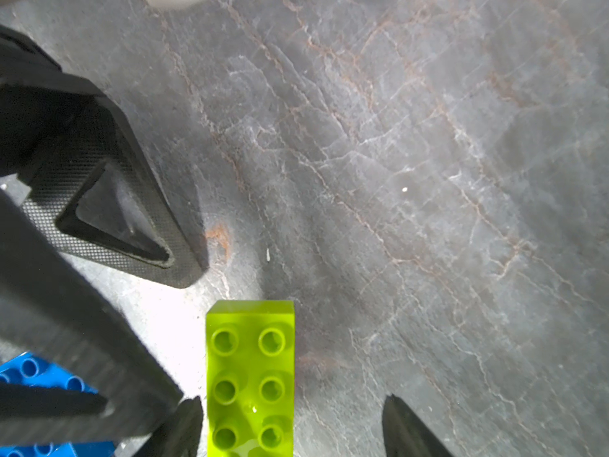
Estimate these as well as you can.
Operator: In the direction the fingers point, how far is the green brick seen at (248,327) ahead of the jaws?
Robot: ~1.6 cm
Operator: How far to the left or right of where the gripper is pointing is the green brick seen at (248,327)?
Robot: left by 1.7 cm
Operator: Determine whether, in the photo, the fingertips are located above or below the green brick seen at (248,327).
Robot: below
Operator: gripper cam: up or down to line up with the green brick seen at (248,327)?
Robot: up
